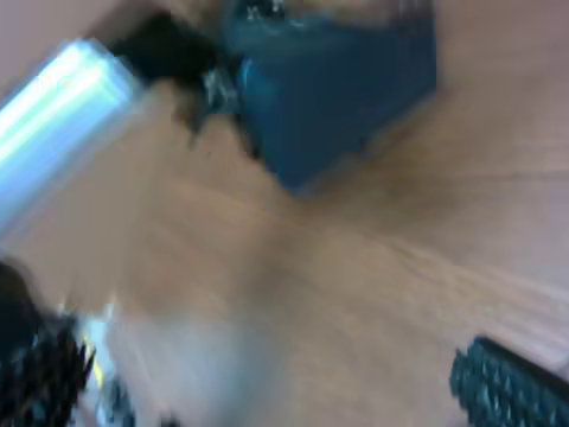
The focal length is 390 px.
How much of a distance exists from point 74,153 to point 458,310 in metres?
0.348

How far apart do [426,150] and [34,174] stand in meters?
0.380

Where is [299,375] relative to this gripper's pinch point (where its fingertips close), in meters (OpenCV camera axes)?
(0.018, 0.156, 0.359)

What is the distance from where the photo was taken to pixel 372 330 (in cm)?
40.3

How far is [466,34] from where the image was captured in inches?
17.80

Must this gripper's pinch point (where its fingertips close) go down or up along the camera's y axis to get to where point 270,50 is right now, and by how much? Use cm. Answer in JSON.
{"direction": "up", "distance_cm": 14.0}

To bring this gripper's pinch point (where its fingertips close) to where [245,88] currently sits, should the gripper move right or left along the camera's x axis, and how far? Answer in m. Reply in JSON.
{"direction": "left", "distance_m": 0.026}

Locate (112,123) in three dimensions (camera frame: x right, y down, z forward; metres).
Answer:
(-0.134, -0.070, 0.296)

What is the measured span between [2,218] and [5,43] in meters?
0.660

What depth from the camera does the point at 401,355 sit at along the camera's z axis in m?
0.371

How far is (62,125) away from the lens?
11.04 inches

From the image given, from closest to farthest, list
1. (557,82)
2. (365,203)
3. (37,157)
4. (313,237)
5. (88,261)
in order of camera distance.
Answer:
(37,157) → (557,82) → (365,203) → (313,237) → (88,261)

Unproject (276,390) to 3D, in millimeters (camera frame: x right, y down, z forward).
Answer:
(-9, 218, 473)

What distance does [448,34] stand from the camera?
0.472m

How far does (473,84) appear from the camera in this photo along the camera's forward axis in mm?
420

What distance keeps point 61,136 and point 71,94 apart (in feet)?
0.107

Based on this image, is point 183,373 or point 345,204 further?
point 183,373

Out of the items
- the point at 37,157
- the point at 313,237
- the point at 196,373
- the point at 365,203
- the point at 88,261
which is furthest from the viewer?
the point at 88,261

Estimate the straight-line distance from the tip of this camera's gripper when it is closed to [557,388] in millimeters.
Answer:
56

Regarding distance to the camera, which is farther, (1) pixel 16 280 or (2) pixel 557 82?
(2) pixel 557 82

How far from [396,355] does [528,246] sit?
0.155m

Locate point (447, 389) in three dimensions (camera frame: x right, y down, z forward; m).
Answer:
(0.140, 0.151, 0.330)

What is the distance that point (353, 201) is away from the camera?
0.489 metres

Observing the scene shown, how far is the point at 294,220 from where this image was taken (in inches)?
22.11

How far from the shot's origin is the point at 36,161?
11.02 inches

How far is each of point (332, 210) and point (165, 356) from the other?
42.8cm

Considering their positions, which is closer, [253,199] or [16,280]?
[16,280]
